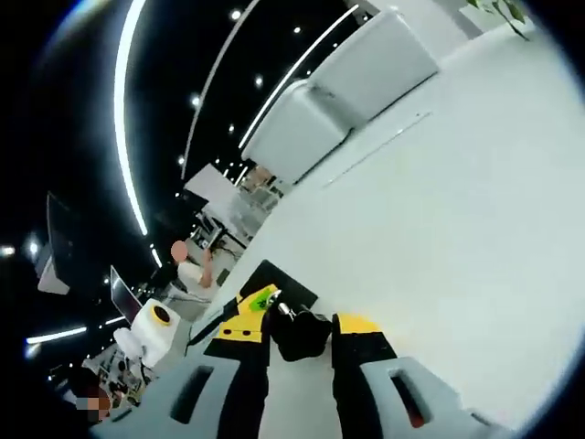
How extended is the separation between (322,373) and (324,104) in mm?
760

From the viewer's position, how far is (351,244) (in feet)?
0.623

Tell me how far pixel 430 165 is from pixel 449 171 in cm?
3.1

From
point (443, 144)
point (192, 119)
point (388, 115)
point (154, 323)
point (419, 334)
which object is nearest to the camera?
point (419, 334)

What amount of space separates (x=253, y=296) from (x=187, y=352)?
0.100 m

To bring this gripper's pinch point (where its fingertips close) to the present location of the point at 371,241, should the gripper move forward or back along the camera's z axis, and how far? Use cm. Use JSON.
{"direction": "forward", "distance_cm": 3.9}

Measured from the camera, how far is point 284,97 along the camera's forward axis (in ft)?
1.849

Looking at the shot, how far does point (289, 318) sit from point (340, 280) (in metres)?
0.078

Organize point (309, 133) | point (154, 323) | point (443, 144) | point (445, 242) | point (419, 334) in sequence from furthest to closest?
point (309, 133), point (443, 144), point (154, 323), point (445, 242), point (419, 334)

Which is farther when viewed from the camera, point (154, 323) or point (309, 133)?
point (309, 133)

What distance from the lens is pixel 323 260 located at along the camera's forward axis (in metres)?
0.214

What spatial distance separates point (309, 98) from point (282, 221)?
1.467 ft

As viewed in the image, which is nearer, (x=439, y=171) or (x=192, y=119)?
(x=439, y=171)

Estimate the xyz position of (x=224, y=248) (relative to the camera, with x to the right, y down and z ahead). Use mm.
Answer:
(-852, 310, 1992)

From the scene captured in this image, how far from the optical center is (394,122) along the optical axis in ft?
1.138

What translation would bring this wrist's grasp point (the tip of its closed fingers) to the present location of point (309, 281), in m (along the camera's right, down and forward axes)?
(-0.003, 0.012, 0.076)

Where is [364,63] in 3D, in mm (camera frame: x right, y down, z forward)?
(185, -464, 407)

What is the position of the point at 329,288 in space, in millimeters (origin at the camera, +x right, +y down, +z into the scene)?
(26, 63, 168)

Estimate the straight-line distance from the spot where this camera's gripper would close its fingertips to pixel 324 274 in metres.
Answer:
0.064

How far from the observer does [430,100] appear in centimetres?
25.6

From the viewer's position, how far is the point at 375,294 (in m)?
0.120

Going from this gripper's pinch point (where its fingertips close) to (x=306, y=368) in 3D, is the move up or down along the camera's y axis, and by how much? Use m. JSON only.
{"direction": "down", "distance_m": 0.054}

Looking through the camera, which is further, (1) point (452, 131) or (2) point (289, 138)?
(2) point (289, 138)

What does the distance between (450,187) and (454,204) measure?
20mm

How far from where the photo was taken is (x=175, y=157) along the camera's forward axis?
325.7 centimetres

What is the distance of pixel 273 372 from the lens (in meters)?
0.129

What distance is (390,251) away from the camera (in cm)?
13.7
